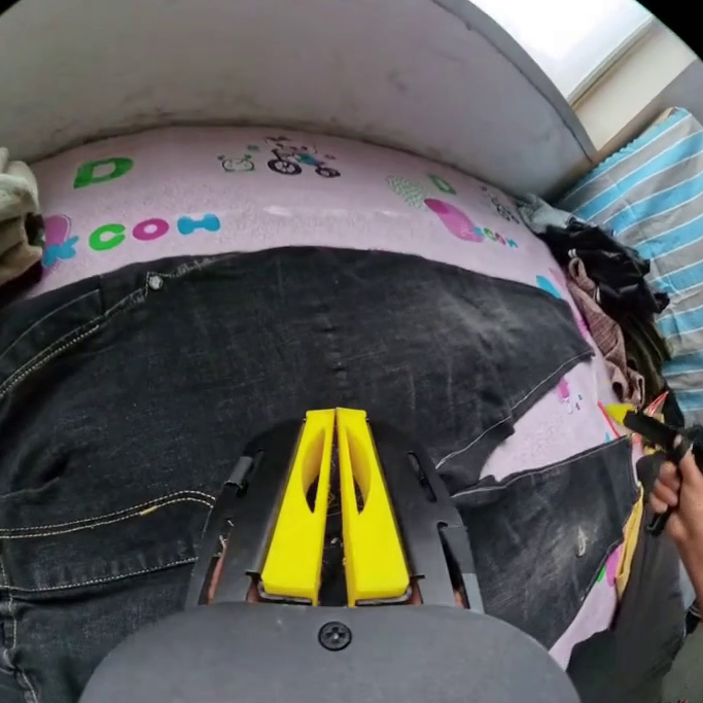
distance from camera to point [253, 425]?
roughly 25.2 cm
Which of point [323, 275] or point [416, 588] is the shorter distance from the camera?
point [416, 588]
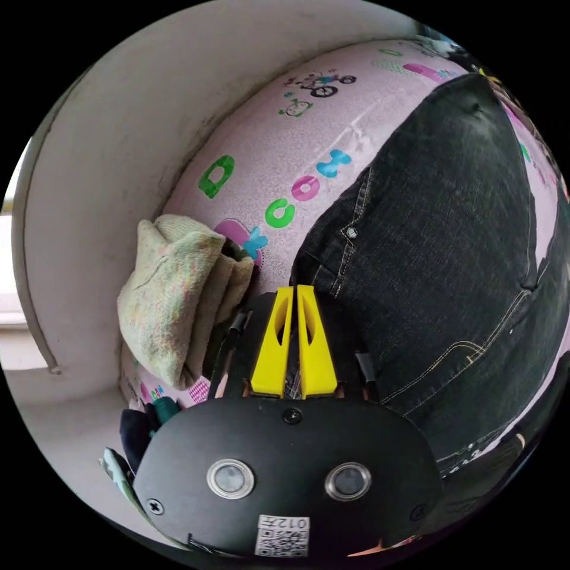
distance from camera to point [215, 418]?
roughly 4.4 cm
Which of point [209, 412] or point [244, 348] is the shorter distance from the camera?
point [209, 412]
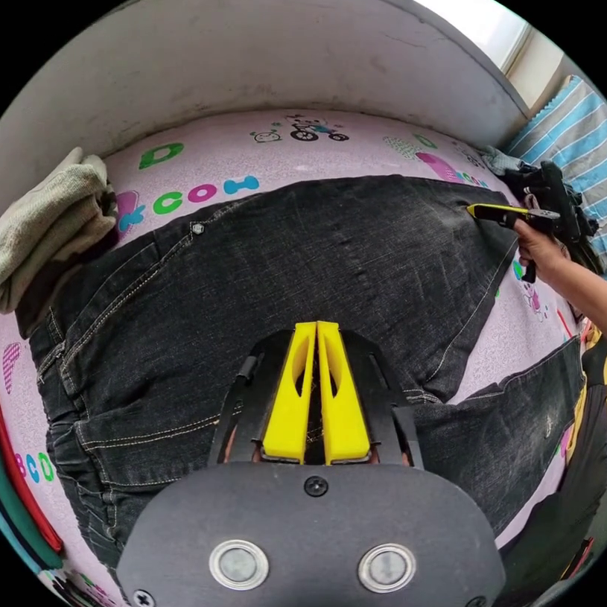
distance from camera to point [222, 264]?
roughly 19.5 cm
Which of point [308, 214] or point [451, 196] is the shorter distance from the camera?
point [308, 214]
